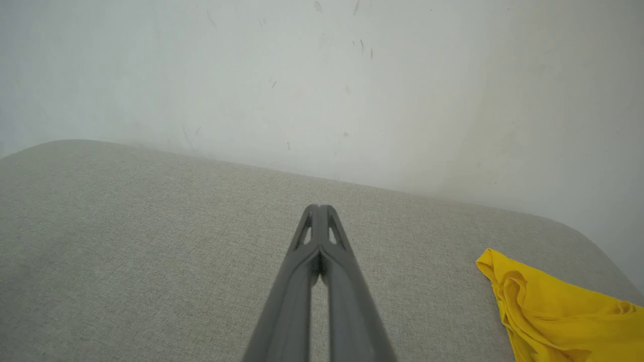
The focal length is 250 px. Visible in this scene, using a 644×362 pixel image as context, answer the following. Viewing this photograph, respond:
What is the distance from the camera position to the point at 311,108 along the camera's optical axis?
49.9 centimetres

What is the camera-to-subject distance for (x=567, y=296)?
217mm

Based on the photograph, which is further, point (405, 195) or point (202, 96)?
point (202, 96)

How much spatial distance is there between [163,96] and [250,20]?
0.276 meters

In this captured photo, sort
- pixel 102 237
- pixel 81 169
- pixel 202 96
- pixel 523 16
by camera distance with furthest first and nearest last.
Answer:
pixel 202 96, pixel 81 169, pixel 523 16, pixel 102 237

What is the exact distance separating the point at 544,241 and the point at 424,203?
17.0 cm

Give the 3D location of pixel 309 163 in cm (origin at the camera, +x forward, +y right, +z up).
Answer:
(56.0, -2.3, 3.9)

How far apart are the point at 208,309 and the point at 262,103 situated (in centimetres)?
40.9

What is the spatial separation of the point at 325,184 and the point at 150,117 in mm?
487

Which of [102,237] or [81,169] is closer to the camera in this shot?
[102,237]

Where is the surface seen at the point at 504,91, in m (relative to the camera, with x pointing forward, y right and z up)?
(0.410, 0.315, 0.153)

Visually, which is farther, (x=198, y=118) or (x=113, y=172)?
(x=198, y=118)

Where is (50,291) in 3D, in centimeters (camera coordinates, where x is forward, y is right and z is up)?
(21.2, -24.6, -10.2)

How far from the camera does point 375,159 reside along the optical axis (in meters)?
0.522

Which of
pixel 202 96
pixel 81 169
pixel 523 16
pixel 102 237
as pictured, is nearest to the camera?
pixel 102 237

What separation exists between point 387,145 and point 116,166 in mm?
489

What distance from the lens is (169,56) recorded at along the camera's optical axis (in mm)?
510

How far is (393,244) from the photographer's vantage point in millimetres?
300

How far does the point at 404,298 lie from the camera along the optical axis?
0.238 metres

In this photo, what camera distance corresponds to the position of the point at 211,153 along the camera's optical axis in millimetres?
604

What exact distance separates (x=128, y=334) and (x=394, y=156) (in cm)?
47.6

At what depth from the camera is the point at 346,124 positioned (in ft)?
1.638

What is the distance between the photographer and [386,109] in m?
0.470
